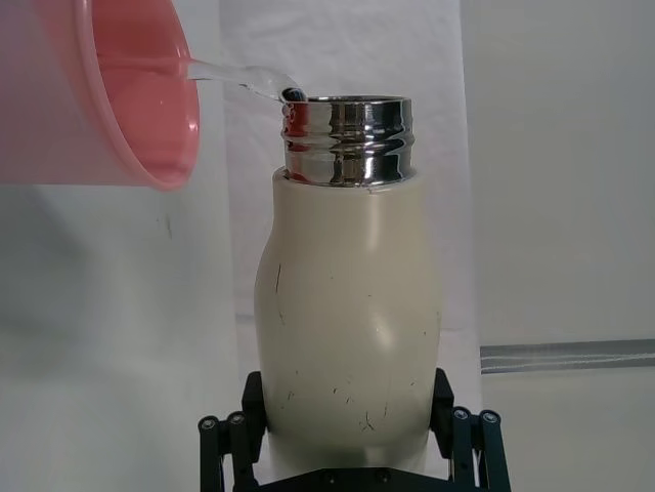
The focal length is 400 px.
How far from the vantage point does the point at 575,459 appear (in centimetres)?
76.6

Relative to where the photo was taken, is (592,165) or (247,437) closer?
(247,437)

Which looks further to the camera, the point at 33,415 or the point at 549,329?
the point at 549,329

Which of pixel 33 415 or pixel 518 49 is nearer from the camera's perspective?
pixel 33 415

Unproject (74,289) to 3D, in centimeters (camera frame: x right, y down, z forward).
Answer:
(-12.9, 1.9, 20.0)

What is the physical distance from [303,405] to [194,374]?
236mm

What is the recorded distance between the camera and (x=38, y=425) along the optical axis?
0.173 m

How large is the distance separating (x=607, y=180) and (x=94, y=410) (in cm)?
86.0

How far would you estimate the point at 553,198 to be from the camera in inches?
29.55

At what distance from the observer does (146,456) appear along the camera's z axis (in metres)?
0.259

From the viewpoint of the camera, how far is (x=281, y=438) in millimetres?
152

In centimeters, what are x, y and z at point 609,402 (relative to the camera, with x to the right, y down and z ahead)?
(53.0, 28.5, 76.0)

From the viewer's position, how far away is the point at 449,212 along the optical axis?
0.529 metres

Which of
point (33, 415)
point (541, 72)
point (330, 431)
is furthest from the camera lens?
point (541, 72)

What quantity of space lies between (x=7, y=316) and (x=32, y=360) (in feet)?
0.077

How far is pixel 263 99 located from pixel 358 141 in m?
0.469

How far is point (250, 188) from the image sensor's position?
0.540 metres

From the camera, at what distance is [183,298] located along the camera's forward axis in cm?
33.2

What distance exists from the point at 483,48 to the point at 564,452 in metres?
0.784

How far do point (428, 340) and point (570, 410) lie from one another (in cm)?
80.0

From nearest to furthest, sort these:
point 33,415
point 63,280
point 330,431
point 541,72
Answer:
point 330,431 → point 33,415 → point 63,280 → point 541,72

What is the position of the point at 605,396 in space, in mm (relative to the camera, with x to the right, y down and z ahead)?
(523, 273, 760)

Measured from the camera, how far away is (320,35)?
53.5 cm
